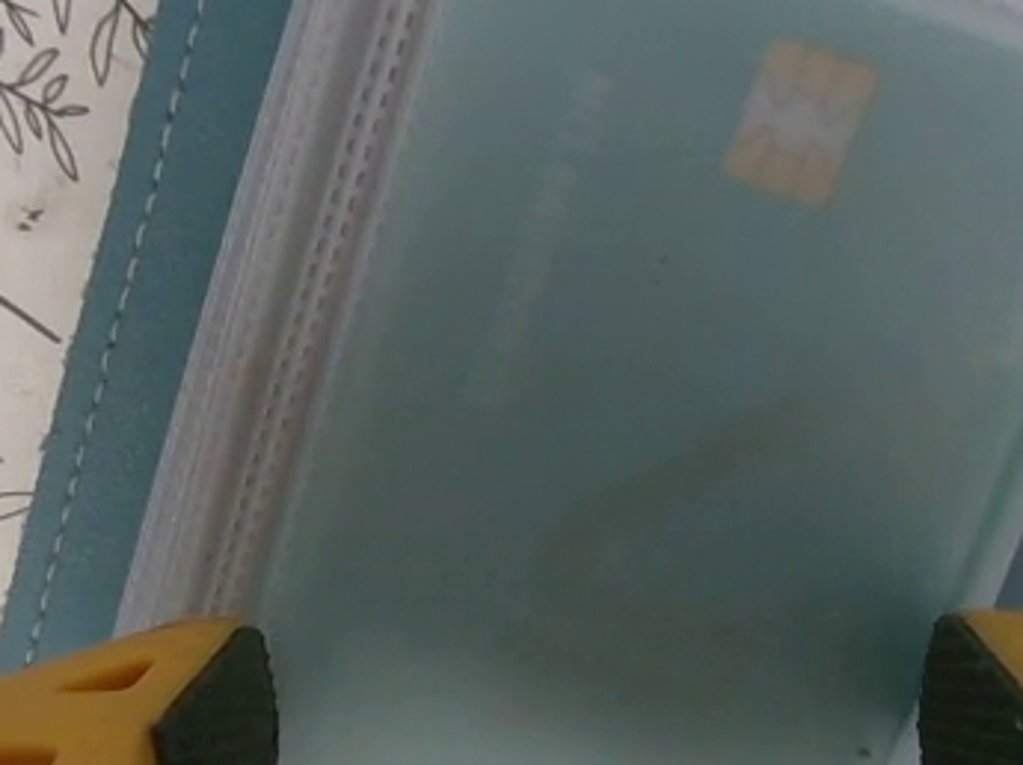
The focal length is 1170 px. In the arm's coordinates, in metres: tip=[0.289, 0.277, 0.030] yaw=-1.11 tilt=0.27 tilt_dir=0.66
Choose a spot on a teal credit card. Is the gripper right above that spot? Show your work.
Teal credit card: pixel (745, 241)
Going straight down, the gripper lands at: (602, 649)
Offset right in the image: about 0.011 m
Offset up in the image: about 0.035 m
Image right, in the arm's axes = (cos(yaw), sin(yaw)) = (cos(-1.11), sin(-1.11)) = (0.445, -0.896)
Image up, in the arm's axes = (-sin(yaw), cos(yaw)) = (0.896, 0.445)
Move = offset right * image right + offset up * image up = 0.011 * (0.445, -0.896) + 0.035 * (0.896, 0.445) = (0.036, 0.006) m
Goal = tip + move = (0.289, 0.277) + (0.036, 0.006) = (0.325, 0.283) m
Distance to move = sqrt(0.036^2 + 0.006^2) = 0.036 m
Lined up (within 0.02 m)? 0.036 >= 0.02, so no
